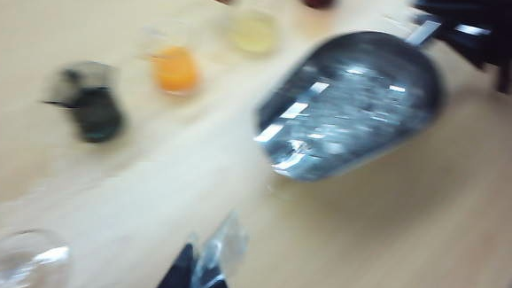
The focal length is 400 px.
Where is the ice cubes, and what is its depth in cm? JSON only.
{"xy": [345, 106], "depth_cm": 34.1}
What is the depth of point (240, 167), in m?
0.38
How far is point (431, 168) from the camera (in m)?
0.37
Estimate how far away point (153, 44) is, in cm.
49.6
